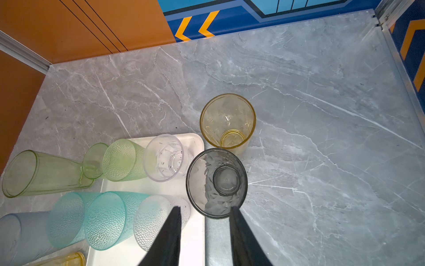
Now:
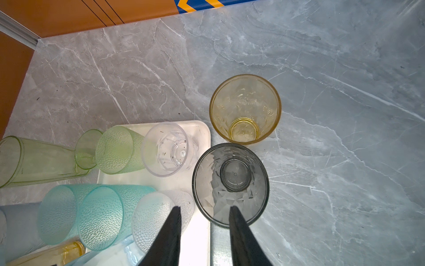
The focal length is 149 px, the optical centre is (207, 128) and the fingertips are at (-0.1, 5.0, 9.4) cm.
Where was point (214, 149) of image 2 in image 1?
[204, 153]
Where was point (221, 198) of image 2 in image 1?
[213, 200]
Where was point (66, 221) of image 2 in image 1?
[74, 225]
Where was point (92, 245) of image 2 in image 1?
[97, 246]
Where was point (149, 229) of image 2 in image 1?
[149, 231]
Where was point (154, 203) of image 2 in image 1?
[153, 208]
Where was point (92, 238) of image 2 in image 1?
[97, 240]
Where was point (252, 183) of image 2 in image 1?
[240, 187]
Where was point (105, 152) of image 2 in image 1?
[110, 162]
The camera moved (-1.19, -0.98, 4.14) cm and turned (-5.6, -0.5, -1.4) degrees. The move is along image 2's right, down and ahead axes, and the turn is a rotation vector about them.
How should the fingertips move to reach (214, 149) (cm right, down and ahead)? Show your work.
In image 1: (204, 153)
Lens distortion: small
With the camera's turn undone = (204, 153) rotated by (5.6, 0.5, 1.4) degrees = (205, 138)
Disparity in y = 138 − 149 = -11 px
Pixels from centre = 138 − 128 = 10 px
Depth = (focal length × move down − pixels from centre × move ahead) / disparity = (149 × (-0.98) − 10 × 4.14) / (-11) = (-146.02 − 41.4) / (-11) = -187.42 / (-11) = 17.0 cm
Right of the camera ≈ 0.8 cm
Down from the camera ≈ 2.2 cm
From the fingertips = (right, down, depth) − fingertips = (0.8, 2.2, 17.0) − (-0.1, 5.0, 9.4) = (0.9, -2.8, 7.6) cm
Between the fingers? no
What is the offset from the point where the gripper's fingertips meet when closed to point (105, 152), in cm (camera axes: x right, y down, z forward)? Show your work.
In image 1: (110, 162)
Lens distortion: small
With the camera's turn undone = (110, 162) rotated by (5.6, 0.5, 1.4) degrees = (113, 145)
Disparity in x = 113 − 105 = 8 px, too small to triangulate
Estimated depth ≈ 25.7 cm
Right of the camera ≈ -17.6 cm
Down from the camera ≈ 3.8 cm
From the fingertips = (right, down, depth) − fingertips = (-17.6, 3.8, 25.7) − (-0.1, 5.0, 9.4) = (-17.5, -1.2, 16.3) cm
Between the fingers? no
